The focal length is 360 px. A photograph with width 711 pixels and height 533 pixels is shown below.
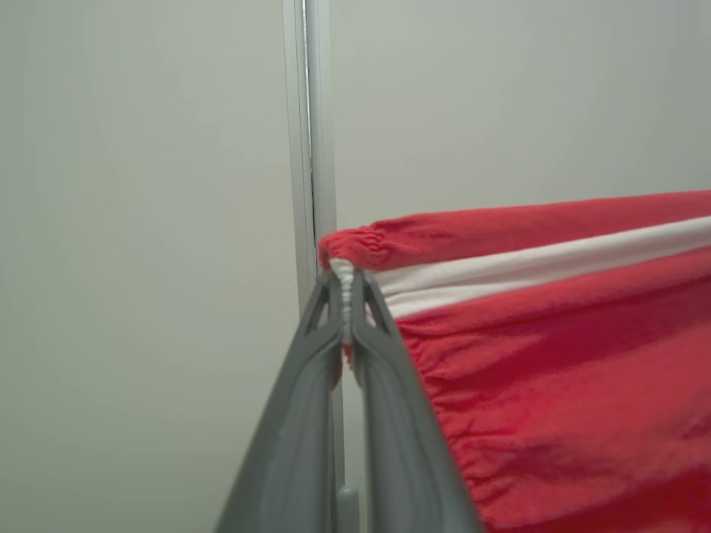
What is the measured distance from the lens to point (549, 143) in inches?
24.64

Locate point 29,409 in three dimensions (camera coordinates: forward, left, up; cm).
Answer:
(49.6, 45.9, -20.3)

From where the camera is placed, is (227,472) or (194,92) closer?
(194,92)

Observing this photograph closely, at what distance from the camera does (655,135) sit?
0.653 metres

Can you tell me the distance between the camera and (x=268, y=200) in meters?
0.560

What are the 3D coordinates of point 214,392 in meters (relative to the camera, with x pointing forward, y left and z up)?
(0.571, 0.221, -0.198)

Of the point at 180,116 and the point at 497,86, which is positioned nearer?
the point at 180,116

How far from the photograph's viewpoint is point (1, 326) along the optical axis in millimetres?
474

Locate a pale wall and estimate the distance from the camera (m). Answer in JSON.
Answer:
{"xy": [68, 223], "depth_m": 0.479}

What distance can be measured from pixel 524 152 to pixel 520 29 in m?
0.207

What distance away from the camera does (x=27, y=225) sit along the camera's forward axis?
467 mm

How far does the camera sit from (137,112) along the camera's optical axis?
1.592ft

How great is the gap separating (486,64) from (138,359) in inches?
28.86

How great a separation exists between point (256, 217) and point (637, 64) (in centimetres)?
72.7

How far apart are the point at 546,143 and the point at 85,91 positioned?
0.713m

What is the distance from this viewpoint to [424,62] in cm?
60.0

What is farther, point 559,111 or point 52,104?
point 559,111

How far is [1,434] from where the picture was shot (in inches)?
19.30
